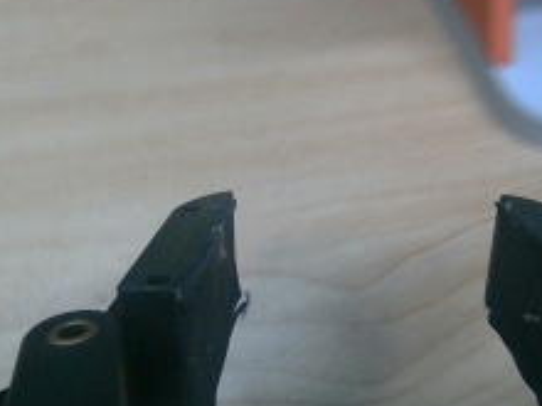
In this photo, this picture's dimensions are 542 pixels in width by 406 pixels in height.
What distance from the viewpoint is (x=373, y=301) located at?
0.14 meters

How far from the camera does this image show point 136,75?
0.19 meters

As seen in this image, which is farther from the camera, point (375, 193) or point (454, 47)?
point (454, 47)

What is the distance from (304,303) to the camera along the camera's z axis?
137mm

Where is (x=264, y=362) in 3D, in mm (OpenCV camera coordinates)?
(-1, 39, 129)

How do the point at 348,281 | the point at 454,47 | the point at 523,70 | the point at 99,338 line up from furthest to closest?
1. the point at 454,47
2. the point at 523,70
3. the point at 348,281
4. the point at 99,338

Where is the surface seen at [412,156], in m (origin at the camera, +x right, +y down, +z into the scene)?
(0.044, -0.014, 0.163)

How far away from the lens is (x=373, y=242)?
0.479 feet

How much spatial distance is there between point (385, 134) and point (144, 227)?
0.08 meters

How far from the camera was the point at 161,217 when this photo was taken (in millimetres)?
155

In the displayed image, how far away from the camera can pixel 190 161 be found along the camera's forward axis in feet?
0.55

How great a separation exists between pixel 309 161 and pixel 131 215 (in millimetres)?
54

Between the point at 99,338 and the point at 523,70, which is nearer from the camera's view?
the point at 99,338

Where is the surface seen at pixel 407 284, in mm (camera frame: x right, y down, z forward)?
(36, 22, 138)

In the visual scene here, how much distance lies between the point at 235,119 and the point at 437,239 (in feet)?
0.25

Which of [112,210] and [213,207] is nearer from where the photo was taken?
[213,207]

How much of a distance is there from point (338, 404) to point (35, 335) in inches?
2.95

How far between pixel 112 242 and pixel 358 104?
8.9 cm

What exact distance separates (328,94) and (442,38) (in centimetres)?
5.2

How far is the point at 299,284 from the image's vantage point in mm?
140

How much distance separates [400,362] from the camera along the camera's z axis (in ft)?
0.41

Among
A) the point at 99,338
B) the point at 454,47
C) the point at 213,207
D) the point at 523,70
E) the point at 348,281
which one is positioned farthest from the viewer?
the point at 454,47

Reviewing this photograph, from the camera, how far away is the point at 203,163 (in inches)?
6.52
